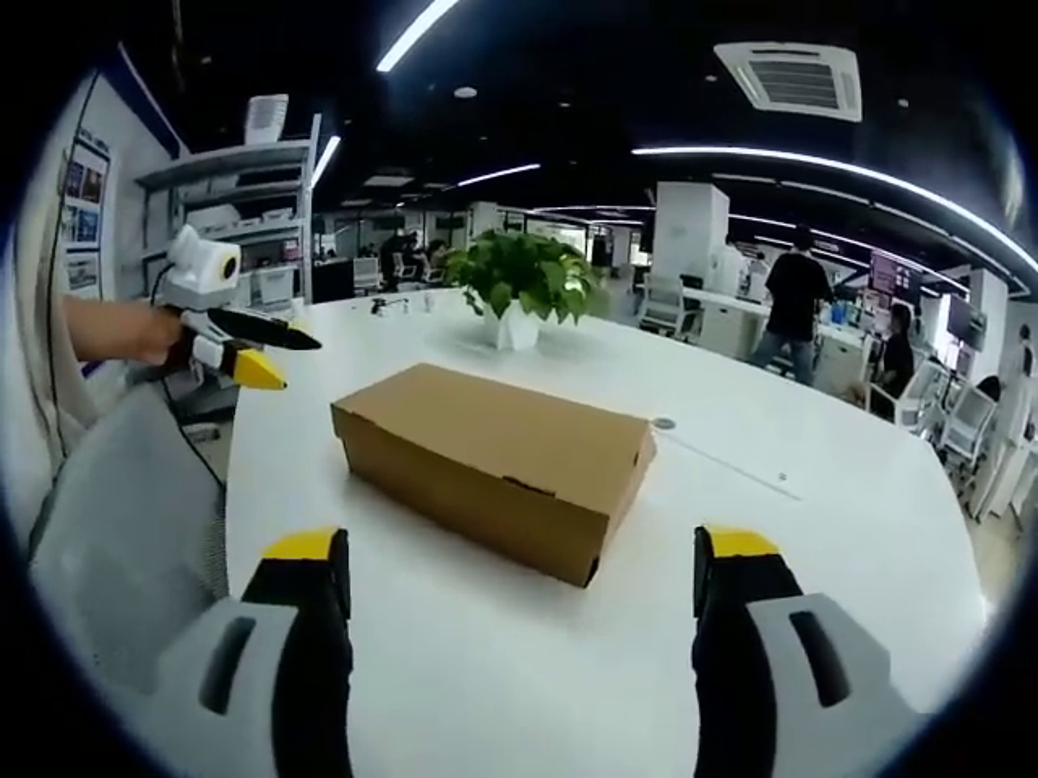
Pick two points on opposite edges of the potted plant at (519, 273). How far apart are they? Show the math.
Real size ≈ 23.7 cm
Opposite edges: (491, 230), (548, 317)
Size in pixels = √((548 − 491)² + (317 − 230)²) = 104 px
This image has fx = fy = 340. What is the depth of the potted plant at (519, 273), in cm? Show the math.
Depth = focal length × real size ÷ size in pixels = 340 × 23.7 ÷ 104 = 77.5 cm
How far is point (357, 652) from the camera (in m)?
0.164
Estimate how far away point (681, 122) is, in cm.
257.2
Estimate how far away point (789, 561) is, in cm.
23.2
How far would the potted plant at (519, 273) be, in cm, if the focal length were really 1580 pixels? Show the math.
Depth = focal length × real size ÷ size in pixels = 1580 × 23.7 ÷ 104 = 360.1 cm
